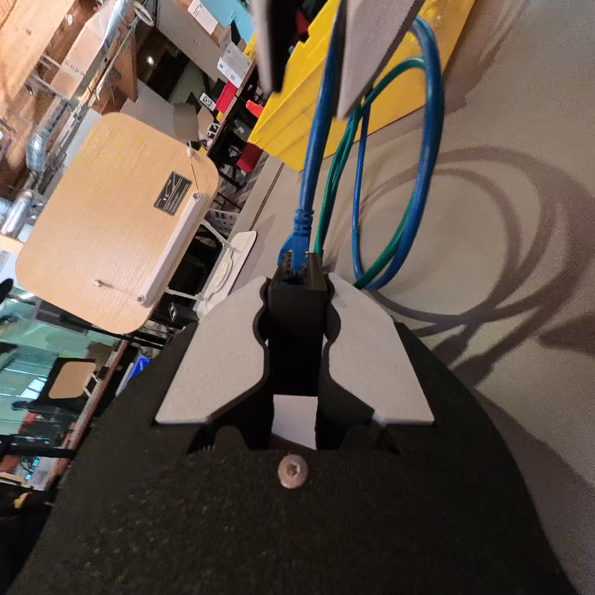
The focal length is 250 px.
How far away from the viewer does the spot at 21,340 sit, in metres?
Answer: 4.659 metres
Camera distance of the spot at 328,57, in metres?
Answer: 0.086 metres
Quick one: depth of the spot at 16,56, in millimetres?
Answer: 3429 millimetres
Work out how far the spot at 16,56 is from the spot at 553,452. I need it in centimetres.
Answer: 617.7 centimetres
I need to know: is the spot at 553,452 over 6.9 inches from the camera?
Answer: no
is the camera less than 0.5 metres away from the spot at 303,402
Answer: yes
